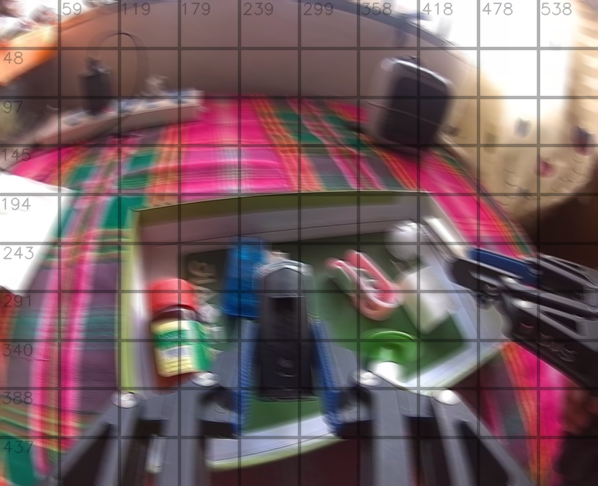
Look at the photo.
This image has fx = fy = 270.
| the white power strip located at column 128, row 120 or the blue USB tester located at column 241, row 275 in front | blue USB tester |
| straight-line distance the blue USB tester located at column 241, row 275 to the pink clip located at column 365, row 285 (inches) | 2.9 |
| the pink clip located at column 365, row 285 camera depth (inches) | 6.2 |
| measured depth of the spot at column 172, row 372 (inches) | 3.6 |
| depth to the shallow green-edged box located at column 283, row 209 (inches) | 7.3 |
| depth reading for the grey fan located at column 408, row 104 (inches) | 12.0 |
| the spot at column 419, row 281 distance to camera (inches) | 6.6 |
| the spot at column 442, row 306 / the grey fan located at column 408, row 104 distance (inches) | 10.9 |
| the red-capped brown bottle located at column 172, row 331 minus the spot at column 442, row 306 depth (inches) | -2.1 |
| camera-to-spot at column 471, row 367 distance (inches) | 4.6 |
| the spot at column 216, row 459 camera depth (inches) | 3.6 |
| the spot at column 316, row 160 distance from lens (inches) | 11.4 |
